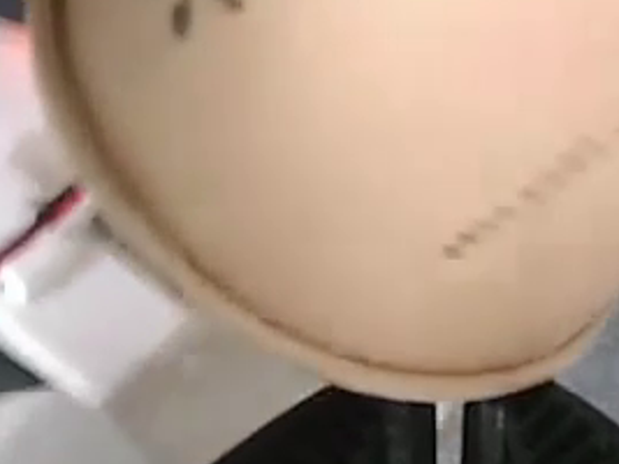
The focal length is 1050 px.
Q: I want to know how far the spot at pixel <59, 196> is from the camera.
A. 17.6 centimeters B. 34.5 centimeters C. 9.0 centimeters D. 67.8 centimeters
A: A
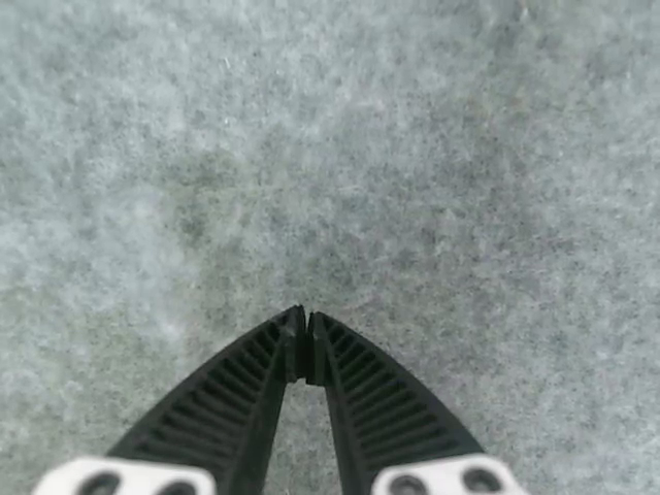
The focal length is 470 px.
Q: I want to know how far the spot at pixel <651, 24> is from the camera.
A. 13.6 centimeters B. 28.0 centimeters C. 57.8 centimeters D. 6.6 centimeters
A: A
